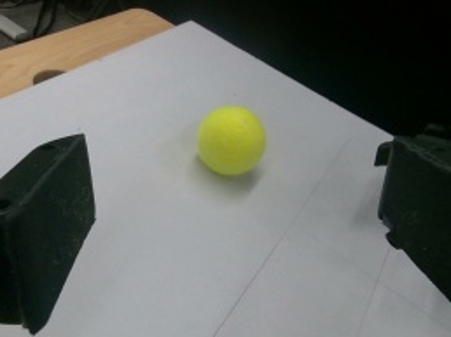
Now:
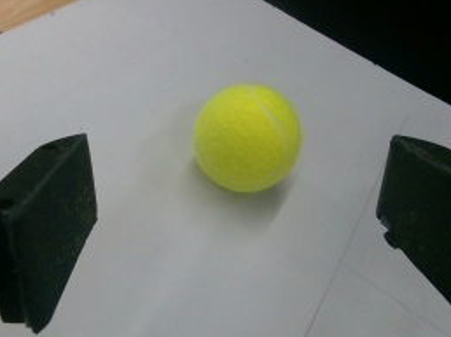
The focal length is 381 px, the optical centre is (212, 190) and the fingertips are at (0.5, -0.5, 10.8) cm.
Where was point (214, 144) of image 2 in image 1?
[210, 141]
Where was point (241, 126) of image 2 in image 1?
[227, 129]
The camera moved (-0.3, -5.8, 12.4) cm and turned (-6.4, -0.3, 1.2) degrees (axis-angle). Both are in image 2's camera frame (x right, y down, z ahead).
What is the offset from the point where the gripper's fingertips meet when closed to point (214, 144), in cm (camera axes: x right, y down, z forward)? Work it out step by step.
Match in image 1: (210, 141)
Lens distortion: small
With the camera's turn undone = (210, 141) rotated by (6.4, 0.3, -1.2) degrees = (210, 97)
Parallax in y = 97 - 144 = -47 px
Pixels from centre = 97 - 190 = -93 px
Depth = (focal length * move down - pixels from centre * move ahead) / parallax = (381 * (-5.8) - (-93) * 12.4) / (-47) = (-2209.8 - (-1153.2)) / (-47) = -1056.6 / (-47) = 22.5 cm
Right of the camera = (x - centre x) * depth / focal length = (214 - 212) * 22.5 / 381 = 0.1 cm
Down from the camera = (y - centre y) * depth / focal length = (144 - 190) * 22.5 / 381 = -2.7 cm
Offset = (right, down, depth) - fingertips = (0.1, -2.7, 22.5) - (0.5, -0.5, 10.8) = (-0.4, -2.2, 11.7) cm
Would closing now pinch that exact spot? no
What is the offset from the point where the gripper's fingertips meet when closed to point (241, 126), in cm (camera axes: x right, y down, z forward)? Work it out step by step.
Match in image 1: (227, 129)
Lens distortion: small
With the camera's turn undone = (227, 129) rotated by (6.4, 0.3, -1.2) degrees = (228, 84)
Parallax in y = 84 - 126 = -42 px
Pixels from centre = 84 - 190 = -106 px
Depth = (focal length * move down - pixels from centre * move ahead) / parallax = (381 * (-5.8) - (-106) * 12.4) / (-42) = (-2209.8 - (-1314.4)) / (-42) = -895.4 / (-42) = 21.3 cm
Right of the camera = (x - centre x) * depth / focal length = (241 - 212) * 21.3 / 381 = 1.6 cm
Down from the camera = (y - centre y) * depth / focal length = (126 - 190) * 21.3 / 381 = -3.6 cm
Offset = (right, down, depth) - fingertips = (1.6, -3.6, 21.3) - (0.5, -0.5, 10.8) = (1.1, -3.1, 10.5) cm
Would closing now pinch that exact spot? no
